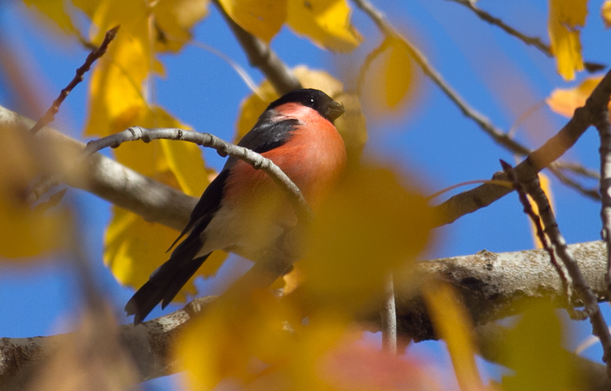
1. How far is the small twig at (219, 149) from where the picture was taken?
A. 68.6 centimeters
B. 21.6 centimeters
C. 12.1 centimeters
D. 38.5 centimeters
D.
